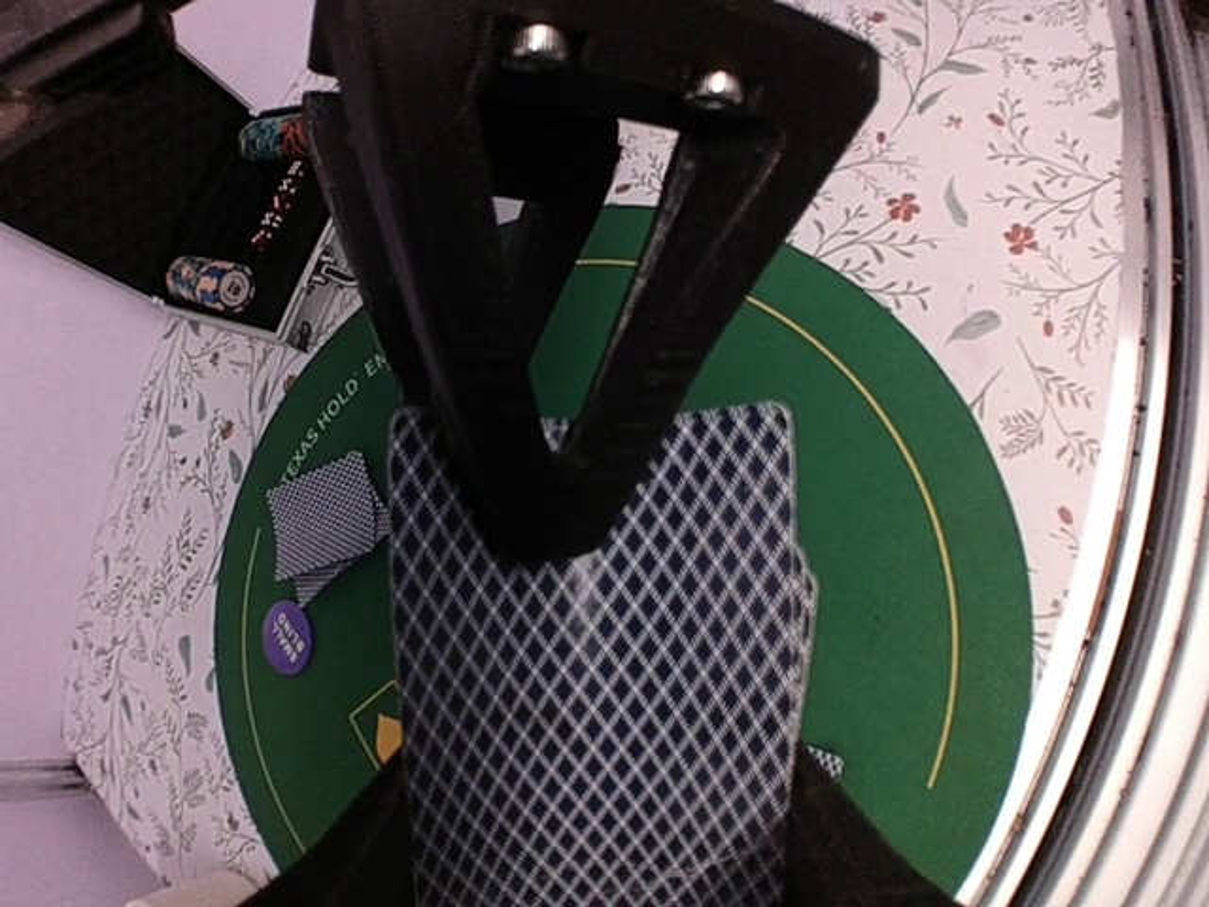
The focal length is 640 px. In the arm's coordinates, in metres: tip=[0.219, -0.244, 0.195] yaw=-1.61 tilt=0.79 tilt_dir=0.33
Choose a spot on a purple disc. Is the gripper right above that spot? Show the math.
Purple disc: at (288, 628)
Where the gripper would land: (602, 771)
Offset right in the image: about -0.276 m
Offset up in the image: about 0.012 m
Image right, in the arm's axes = (cos(yaw), sin(yaw)) = (cos(-1.61), sin(-1.61)) = (-0.039, -0.999)
Image up, in the arm's axes = (-sin(yaw), cos(yaw)) = (0.999, -0.039)
Move = offset right * image right + offset up * image up = -0.276 * (-0.039, -0.999) + 0.012 * (0.999, -0.039) = (0.023, 0.275) m
Goal = tip + move = (0.219, -0.244) + (0.023, 0.275) = (0.242, 0.031) m
Distance to move = sqrt(0.023^2 + 0.275^2) = 0.276 m
Lined up (within 0.02 m)? 0.276 >= 0.02, so no
